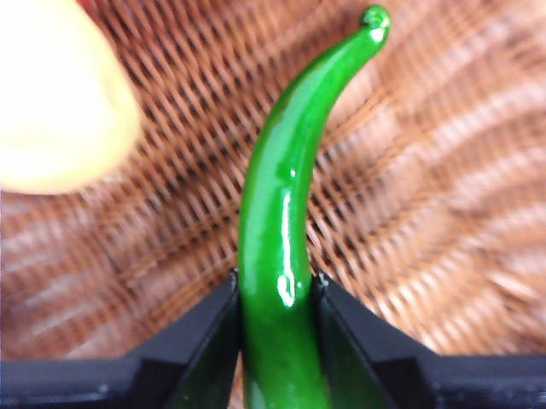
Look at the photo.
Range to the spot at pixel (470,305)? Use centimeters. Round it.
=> The camera is 15 centimeters from the spot at pixel (470,305).
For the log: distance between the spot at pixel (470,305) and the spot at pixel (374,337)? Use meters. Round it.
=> Around 0.10 meters, point to point.
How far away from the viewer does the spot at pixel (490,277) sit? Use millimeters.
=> 153 millimeters, roughly.
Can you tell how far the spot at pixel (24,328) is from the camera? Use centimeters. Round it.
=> It's roughly 13 centimeters from the lens.
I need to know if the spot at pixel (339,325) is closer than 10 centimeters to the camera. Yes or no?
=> yes
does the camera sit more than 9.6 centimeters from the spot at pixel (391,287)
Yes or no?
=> yes
